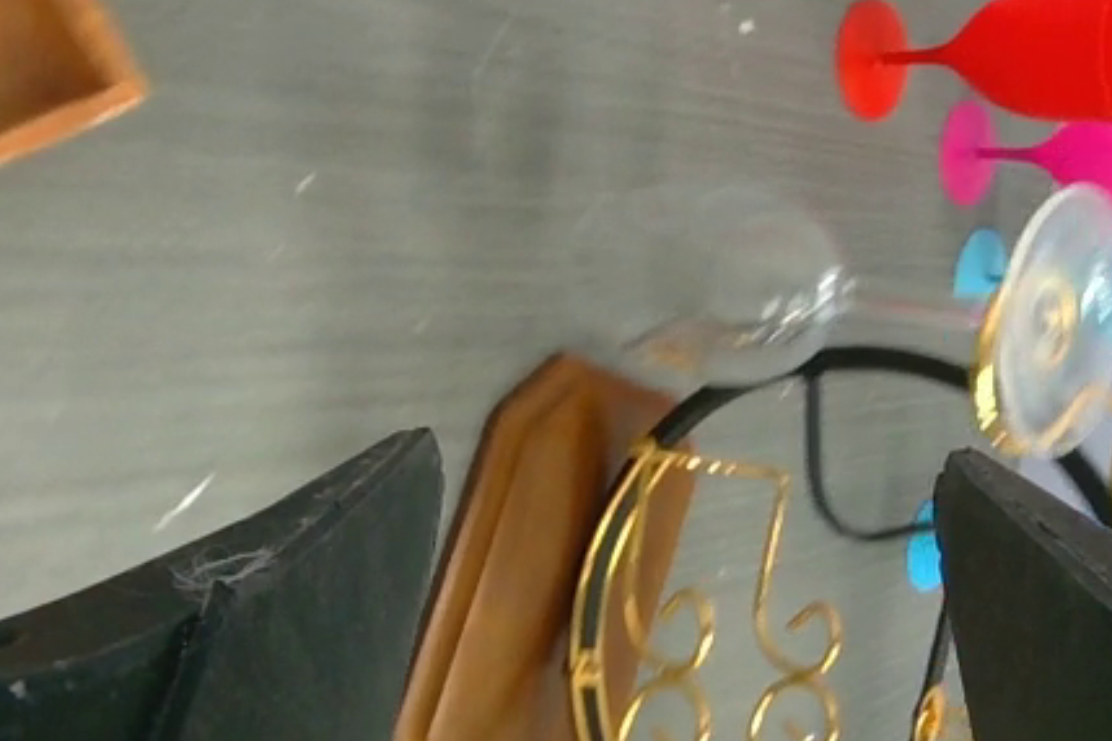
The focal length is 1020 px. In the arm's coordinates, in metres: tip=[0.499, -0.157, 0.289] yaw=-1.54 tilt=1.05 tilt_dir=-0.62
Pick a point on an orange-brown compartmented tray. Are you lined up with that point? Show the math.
Orange-brown compartmented tray: pixel (1, 55)
Where the gripper would land if it went straight down: (97, 317)
Error right in the image ≈ -0.026 m
Error up in the image ≈ 0.081 m
Image right, in the arm's axes = (cos(yaw), sin(yaw)) = (cos(-1.54), sin(-1.54)) = (0.031, -1.000)
Image up, in the arm's axes = (-sin(yaw), cos(yaw)) = (1.000, 0.031)
Move = error right × image right + error up × image up = -0.026 × (0.031, -1.000) + 0.081 × (1.000, 0.031) = (0.080, 0.029) m
Target = tip + move = (0.499, -0.157) + (0.080, 0.029) = (0.579, -0.128) m
Distance to move = √(0.080² + 0.029²) = 0.085 m
Lined up (within 0.02 m)? 0.085 ≥ 0.02, so no
